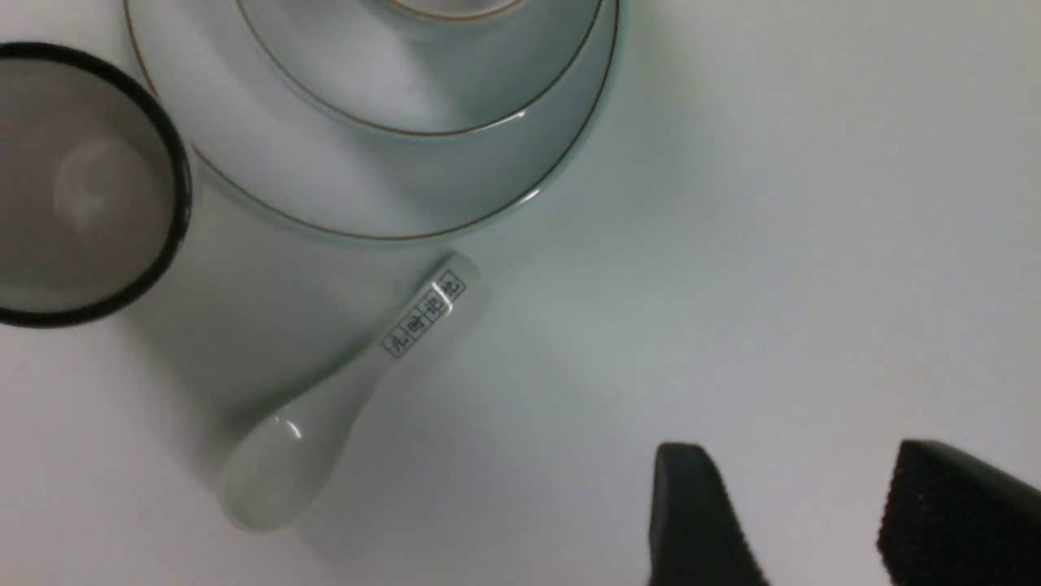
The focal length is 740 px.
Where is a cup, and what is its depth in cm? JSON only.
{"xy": [95, 159], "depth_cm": 26.5}
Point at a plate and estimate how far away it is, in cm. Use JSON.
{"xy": [359, 184], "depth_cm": 29.0}
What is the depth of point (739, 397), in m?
0.348
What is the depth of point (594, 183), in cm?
31.8
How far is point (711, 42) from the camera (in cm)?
32.3
